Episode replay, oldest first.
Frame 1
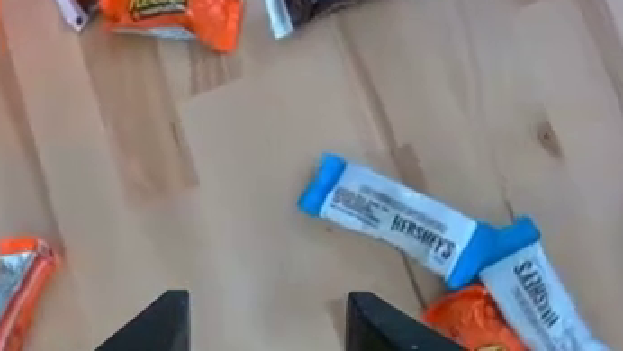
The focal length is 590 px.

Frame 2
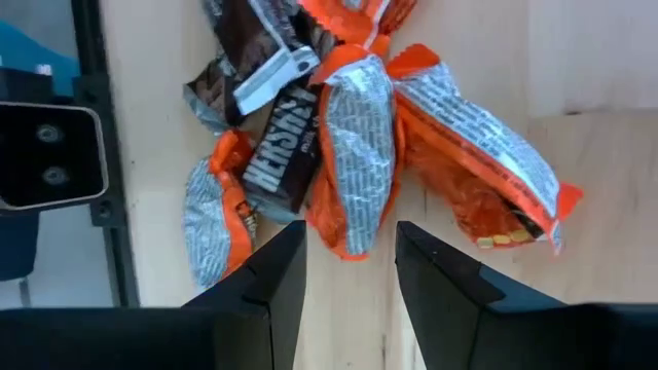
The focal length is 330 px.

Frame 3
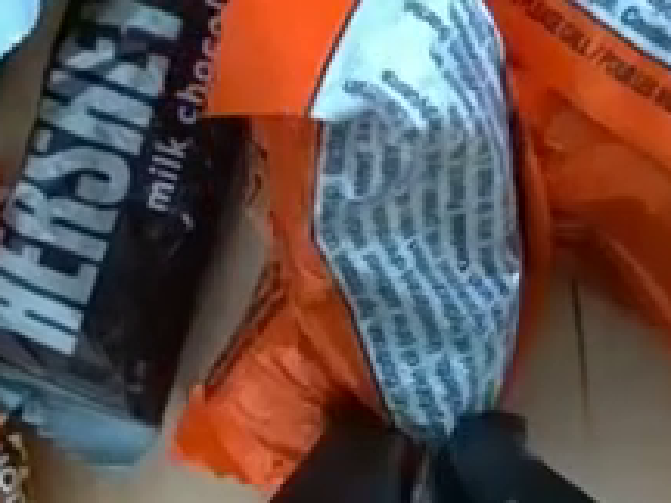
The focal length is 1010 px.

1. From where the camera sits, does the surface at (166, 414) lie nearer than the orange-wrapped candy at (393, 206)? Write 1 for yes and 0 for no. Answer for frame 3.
0
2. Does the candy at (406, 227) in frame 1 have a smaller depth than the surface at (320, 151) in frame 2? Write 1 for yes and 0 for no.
0
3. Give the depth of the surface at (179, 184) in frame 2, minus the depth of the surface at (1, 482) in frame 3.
4.2 centimetres
